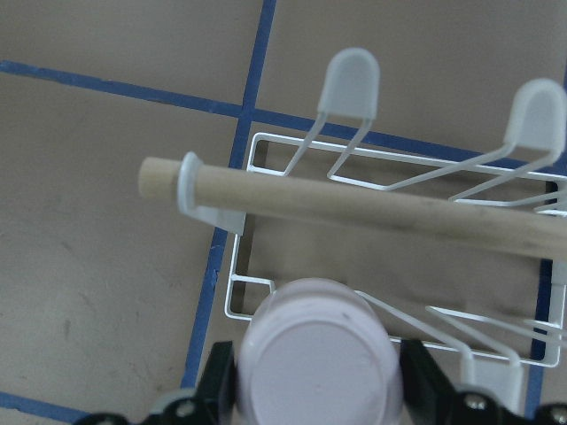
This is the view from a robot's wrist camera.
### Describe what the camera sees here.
A white wire rack with rounded white tips on its prongs sits on a greyish-brown tiled surface with blue lines between the tiles. A light wooden rod lies across the rack. At the bottom of the view, dark gripper fingers are on either side of a round, pale whitish-pink object.

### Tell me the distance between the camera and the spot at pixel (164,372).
Around 28.9 cm

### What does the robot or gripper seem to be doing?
It seems to be holding a round, pale object over or near a white wire rack, perhaps to place it there or take it away.

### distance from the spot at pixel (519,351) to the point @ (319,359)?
Around 21.6 cm

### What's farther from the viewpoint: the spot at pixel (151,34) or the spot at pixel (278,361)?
The spot at pixel (151,34)

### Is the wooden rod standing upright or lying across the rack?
The wooden rod is lying across the rack.

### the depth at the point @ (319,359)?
Around 13.8 cm

